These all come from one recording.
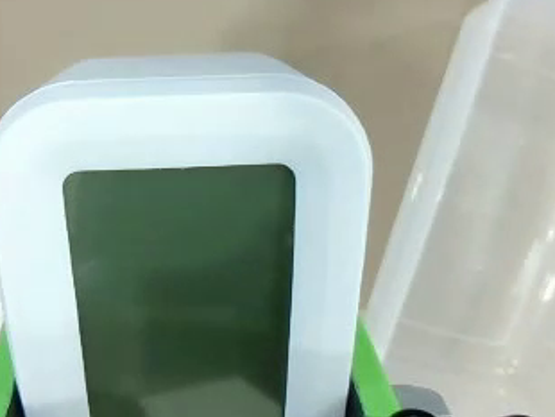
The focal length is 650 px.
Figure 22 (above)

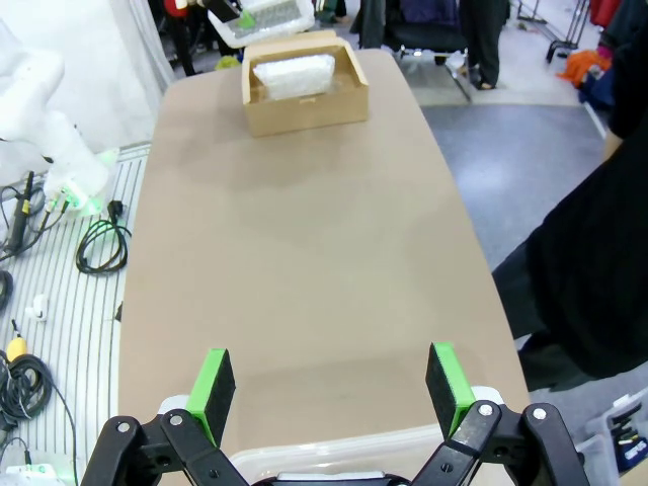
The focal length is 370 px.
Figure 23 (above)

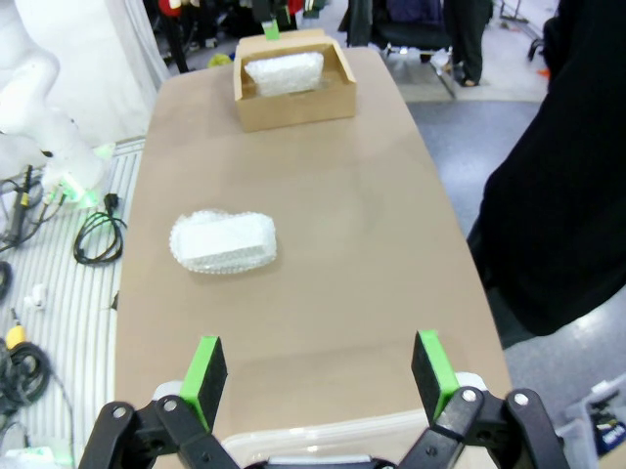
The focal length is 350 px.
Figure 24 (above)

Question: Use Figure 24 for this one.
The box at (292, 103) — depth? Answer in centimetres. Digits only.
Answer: 67.8

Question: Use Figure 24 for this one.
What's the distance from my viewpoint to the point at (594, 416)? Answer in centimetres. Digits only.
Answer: 102.9

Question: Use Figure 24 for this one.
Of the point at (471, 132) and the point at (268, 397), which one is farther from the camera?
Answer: point at (471, 132)

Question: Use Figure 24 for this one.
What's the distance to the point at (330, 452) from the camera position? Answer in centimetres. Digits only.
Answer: 40.9

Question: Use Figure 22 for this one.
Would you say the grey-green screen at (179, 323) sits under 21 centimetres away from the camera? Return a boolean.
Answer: True

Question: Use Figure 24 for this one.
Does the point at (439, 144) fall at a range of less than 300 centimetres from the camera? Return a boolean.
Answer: True

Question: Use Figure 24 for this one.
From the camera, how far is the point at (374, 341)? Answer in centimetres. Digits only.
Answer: 49.1

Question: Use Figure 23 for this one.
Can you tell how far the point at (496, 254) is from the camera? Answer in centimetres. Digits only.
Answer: 158.1

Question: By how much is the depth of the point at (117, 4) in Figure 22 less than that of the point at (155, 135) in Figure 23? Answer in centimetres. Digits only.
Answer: 29.2

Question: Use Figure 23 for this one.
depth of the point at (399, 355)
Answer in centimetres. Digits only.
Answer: 48.8

